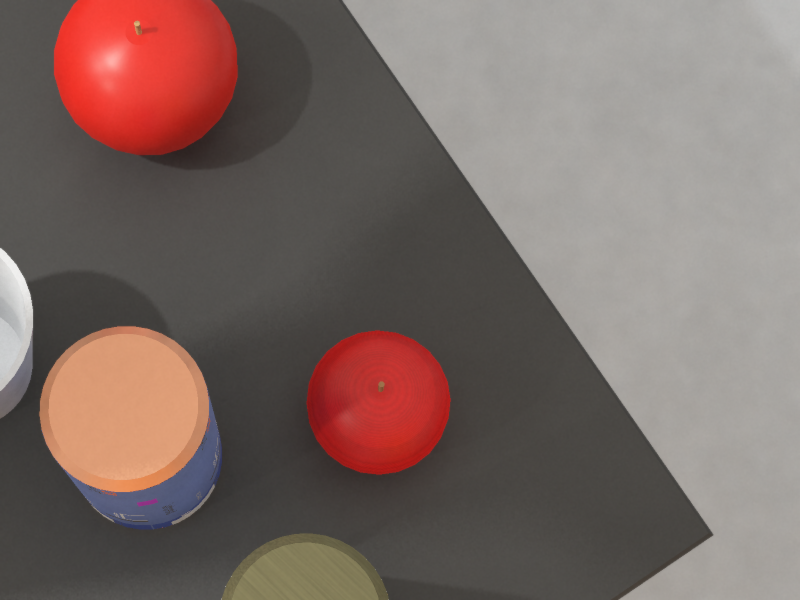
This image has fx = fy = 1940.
1. Of the can at column 133, row 426 and the spot at pixel column 446, row 98, which is a longer way from the camera?
It would be the spot at pixel column 446, row 98.
2. what depth is the spot at pixel column 33, row 395 at
Answer in cm.
Looks like 88 cm.
3. What's the depth to the spot at pixel column 86, row 448? Answer in cm.
About 75 cm.
4. Between the spot at pixel column 114, row 4 and the spot at pixel column 720, row 183, which is further from where the shot was taken?
The spot at pixel column 720, row 183 lies farther out.
